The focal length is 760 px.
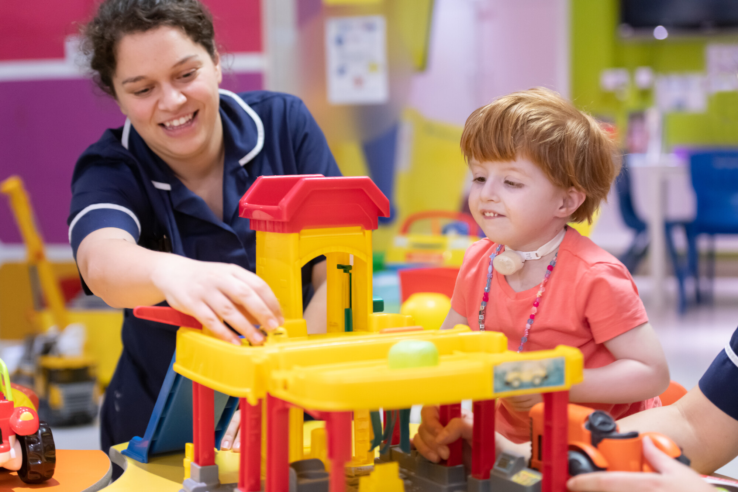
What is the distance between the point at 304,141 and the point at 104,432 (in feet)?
2.00

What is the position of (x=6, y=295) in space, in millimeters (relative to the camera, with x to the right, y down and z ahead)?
(-1573, 214, 3303)

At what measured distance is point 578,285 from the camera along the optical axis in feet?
2.98

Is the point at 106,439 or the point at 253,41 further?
the point at 253,41

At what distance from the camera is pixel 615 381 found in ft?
2.74

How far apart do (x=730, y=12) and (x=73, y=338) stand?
5.43m

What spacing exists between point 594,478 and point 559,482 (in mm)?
30

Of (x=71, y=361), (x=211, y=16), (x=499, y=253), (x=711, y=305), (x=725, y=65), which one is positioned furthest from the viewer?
(x=725, y=65)

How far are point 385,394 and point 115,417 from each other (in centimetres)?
86

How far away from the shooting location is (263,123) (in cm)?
133

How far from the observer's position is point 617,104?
20.4ft

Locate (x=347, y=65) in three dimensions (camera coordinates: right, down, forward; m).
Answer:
(-0.10, -0.80, 3.37)

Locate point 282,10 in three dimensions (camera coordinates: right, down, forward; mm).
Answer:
(-357, -973, 3143)

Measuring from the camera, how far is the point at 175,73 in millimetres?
1134

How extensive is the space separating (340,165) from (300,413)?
8.72 ft

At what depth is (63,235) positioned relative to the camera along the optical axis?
3.20 meters

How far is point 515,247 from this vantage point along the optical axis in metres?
0.99

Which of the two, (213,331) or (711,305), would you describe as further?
(711,305)

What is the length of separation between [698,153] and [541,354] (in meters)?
4.13

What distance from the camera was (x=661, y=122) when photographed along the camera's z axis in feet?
18.8

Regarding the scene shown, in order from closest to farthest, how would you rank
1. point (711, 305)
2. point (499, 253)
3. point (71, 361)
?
point (499, 253) < point (71, 361) < point (711, 305)

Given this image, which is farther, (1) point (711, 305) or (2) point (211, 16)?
(1) point (711, 305)

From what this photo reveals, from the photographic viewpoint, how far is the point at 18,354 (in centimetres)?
312
